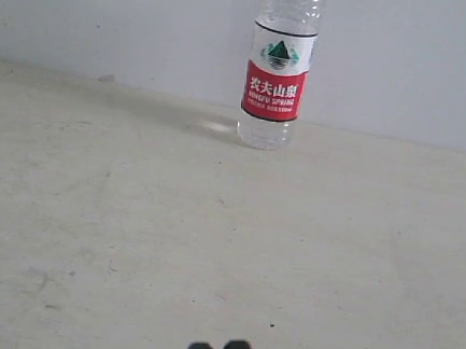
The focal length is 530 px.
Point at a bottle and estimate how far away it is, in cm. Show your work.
Location: (286, 24)
Opposite edges: (248, 65), (305, 77)
Size in pixels = √((305 - 248)² + (77 - 65)²) = 58 px
Physical size ≈ 5.9 cm
Depth = focal length × physical size / size in pixels = 530 × 5.9 / 58 = 53.9 cm
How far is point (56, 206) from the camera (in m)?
0.447
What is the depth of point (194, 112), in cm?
64.1
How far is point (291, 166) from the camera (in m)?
0.566
